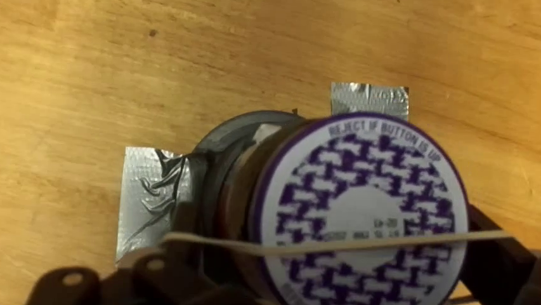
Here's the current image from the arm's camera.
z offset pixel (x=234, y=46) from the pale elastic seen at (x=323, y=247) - 14 cm
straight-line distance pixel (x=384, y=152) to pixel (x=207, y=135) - 14 cm
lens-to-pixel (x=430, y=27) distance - 30 cm
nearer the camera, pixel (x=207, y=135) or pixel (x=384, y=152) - Pixel (x=384, y=152)
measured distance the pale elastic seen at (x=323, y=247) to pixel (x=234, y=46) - 17 cm
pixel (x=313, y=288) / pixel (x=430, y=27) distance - 22 cm
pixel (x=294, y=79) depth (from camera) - 27 cm
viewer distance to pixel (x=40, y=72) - 24 cm
